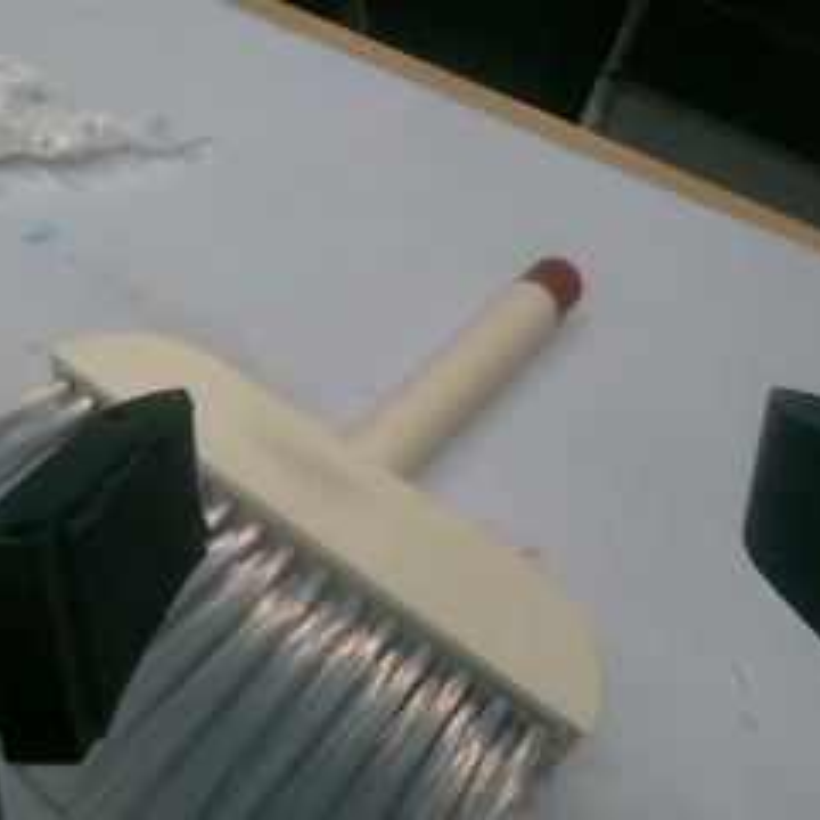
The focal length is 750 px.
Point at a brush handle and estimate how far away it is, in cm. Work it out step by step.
Position in the image: (459, 377)
Endpoints: (448, 342), (494, 388)
Span in pixels = sqrt((494 - 448)**2 + (388 - 342)**2) = 65 px
Real span ~ 2.2 cm
Depth = focal length * real span / span in pixels = 750 * 2.2 / 65 = 25.4 cm
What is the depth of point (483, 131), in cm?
42.8
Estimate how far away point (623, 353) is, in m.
0.300
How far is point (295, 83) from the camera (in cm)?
41.1
